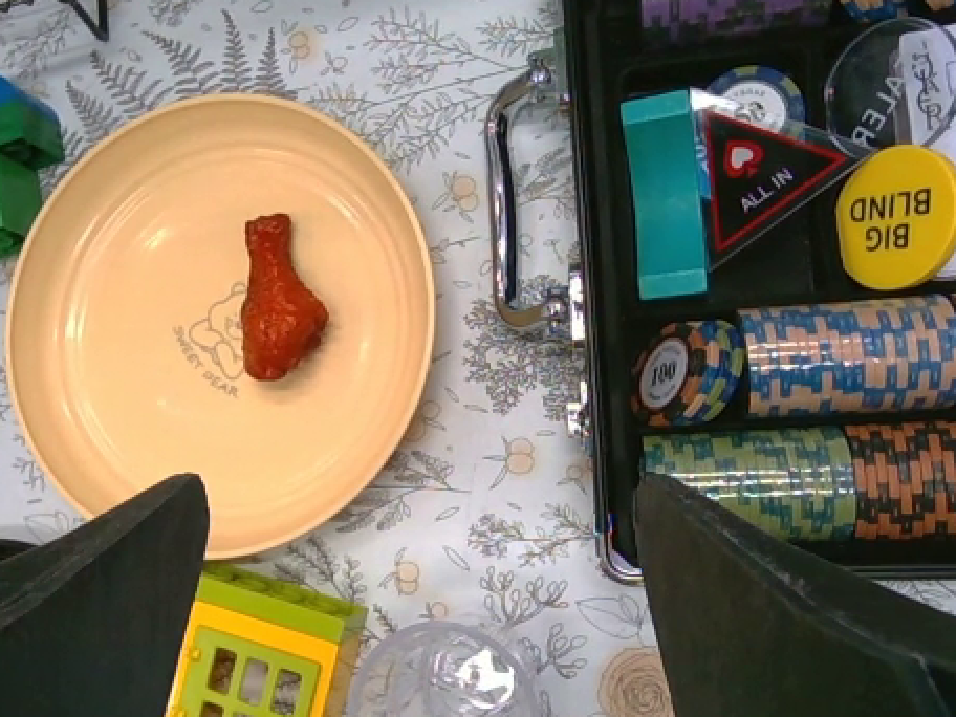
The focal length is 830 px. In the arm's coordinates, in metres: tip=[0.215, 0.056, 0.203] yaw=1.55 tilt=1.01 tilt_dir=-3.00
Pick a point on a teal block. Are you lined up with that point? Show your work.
Teal block: pixel (665, 191)
Where the gripper would land if lowered straight down: (537, 489)
Gap right in the image ≈ 0.053 m
Gap up in the image ≈ 0.113 m
Image right, in the arm's axes = (cos(yaw), sin(yaw)) = (cos(1.55), sin(1.55)) = (0.021, 1.000)
Image up, in the arm's axes = (-sin(yaw), cos(yaw)) = (-1.000, 0.021)
Move = gap right × image right + gap up × image up = 0.053 × (0.021, 1.000) + 0.113 × (-1.000, 0.021) = (-0.112, 0.055) m
New position = tip + move = (0.215, 0.056) + (-0.112, 0.055) = (0.103, 0.111) m
Length of the move = √((-0.112)² + 0.055²) = 0.125 m
Lined up (within 0.02 m)? 0.125 ≥ 0.02, so no
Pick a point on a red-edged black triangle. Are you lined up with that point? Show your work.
Red-edged black triangle: pixel (766, 160)
Where the gripper would land if lowered straight down: (537, 489)
Gap right in the image ≈ 0.089 m
Gap up in the image ≈ 0.123 m
Image right, in the arm's axes = (cos(yaw), sin(yaw)) = (cos(1.55), sin(1.55)) = (0.021, 1.000)
Image up, in the arm's axes = (-sin(yaw), cos(yaw)) = (-1.000, 0.021)
Move = gap right × image right + gap up × image up = 0.089 × (0.021, 1.000) + 0.123 × (-1.000, 0.021) = (-0.121, 0.092) m
New position = tip + move = (0.215, 0.056) + (-0.121, 0.092) = (0.094, 0.148) m
Length of the move = √((-0.121)² + 0.092²) = 0.152 m
Lined up (within 0.02 m)? 0.152 ≥ 0.02, so no
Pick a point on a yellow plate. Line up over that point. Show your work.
Yellow plate: pixel (154, 399)
Where the gripper would land if lowered straight down: (537, 489)
Gap right in the image ≈ -0.172 m
Gap up in the image ≈ 0.039 m
Image right, in the arm's axes = (cos(yaw), sin(yaw)) = (cos(1.55), sin(1.55)) = (0.021, 1.000)
Image up, in the arm's axes = (-sin(yaw), cos(yaw)) = (-1.000, 0.021)
Move = gap right × image right + gap up × image up = -0.172 × (0.021, 1.000) + 0.039 × (-1.000, 0.021) = (-0.043, -0.171) m
New position = tip + move = (0.215, 0.056) + (-0.043, -0.171) = (0.172, -0.115) m
Length of the move = √((-0.043)² + (-0.171)²) = 0.176 m
Lined up before the move (within 0.02 m)? 0.176 ≥ 0.02, so no
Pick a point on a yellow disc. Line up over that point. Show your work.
Yellow disc: pixel (902, 216)
Where the gripper would land if lowered straight down: (537, 489)
Gap right in the image ≈ 0.131 m
Gap up in the image ≈ 0.094 m
Image right, in the arm's axes = (cos(yaw), sin(yaw)) = (cos(1.55), sin(1.55)) = (0.021, 1.000)
Image up, in the arm's axes = (-sin(yaw), cos(yaw)) = (-1.000, 0.021)
Move = gap right × image right + gap up × image up = 0.131 × (0.021, 1.000) + 0.094 × (-1.000, 0.021) = (-0.091, 0.133) m
New position = tip + move = (0.215, 0.056) + (-0.091, 0.133) = (0.124, 0.189) m
Length of the move = √((-0.091)² + 0.133²) = 0.161 m
Lined up before the move (within 0.02 m)? 0.161 ≥ 0.02, so no
